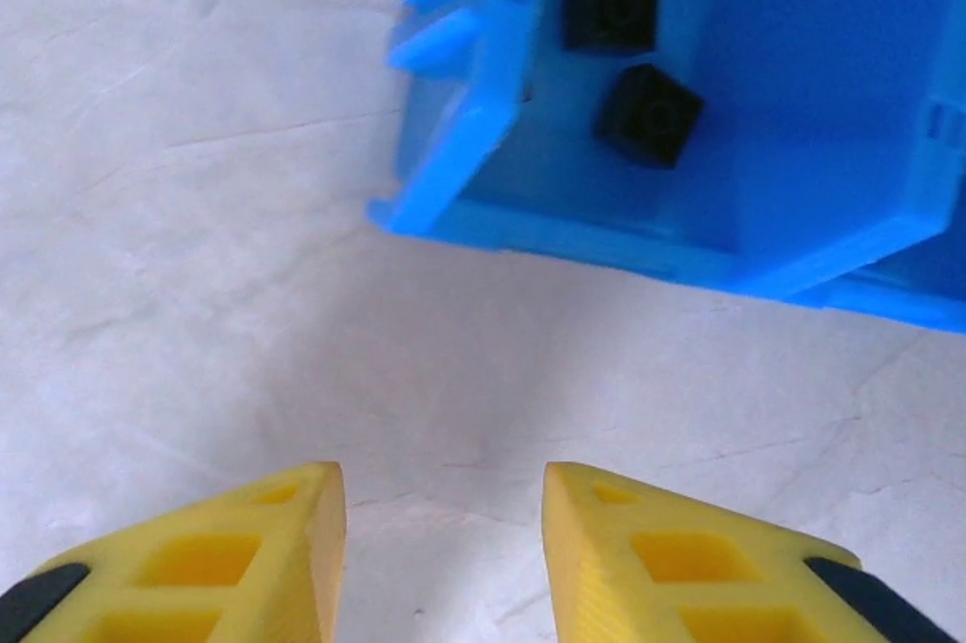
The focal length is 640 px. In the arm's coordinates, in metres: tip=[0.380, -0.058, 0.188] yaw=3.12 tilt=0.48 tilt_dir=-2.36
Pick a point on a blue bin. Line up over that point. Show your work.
Blue bin: at (812, 2)
Going straight down, the gripper lands at: (294, 302)
Error right in the picture: about 0.182 m
Error up in the picture: about 0.112 m
Picture right, in the arm's axes = (cos(yaw), sin(yaw)) = (cos(3.12), sin(3.12)) = (-1.000, 0.022)
Picture up, in the arm's axes = (-sin(yaw), cos(yaw)) = (-0.022, -1.000)
Move = error right * picture right + error up * picture up = 0.182 * (-1.000, 0.022) + 0.112 * (-0.022, -1.000) = (-0.184, -0.108) m
Target = tip + move = (0.380, -0.058) + (-0.184, -0.108) = (0.196, -0.166) m
Length of the move = sqrt((-0.184)^2 + (-0.108)^2) = 0.213 m
Lined up already (within 0.02 m)? 0.213 >= 0.02, so no
